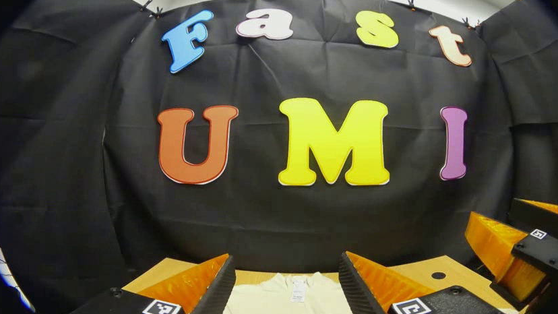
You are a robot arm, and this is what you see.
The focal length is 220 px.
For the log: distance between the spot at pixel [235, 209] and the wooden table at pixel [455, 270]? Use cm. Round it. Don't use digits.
seventy-six centimetres
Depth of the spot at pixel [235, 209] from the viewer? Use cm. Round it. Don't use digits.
sixty-three centimetres
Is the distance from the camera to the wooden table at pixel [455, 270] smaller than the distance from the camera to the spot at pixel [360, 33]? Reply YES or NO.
YES
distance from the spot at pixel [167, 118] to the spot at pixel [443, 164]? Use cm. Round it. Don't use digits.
ninety-seven centimetres
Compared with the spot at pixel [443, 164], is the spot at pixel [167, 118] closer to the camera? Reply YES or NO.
NO
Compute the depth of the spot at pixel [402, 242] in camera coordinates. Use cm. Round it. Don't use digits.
fifty-seven centimetres
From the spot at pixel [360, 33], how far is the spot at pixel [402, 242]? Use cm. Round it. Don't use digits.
eighty-six centimetres
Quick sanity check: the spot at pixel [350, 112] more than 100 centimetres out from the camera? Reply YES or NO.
NO
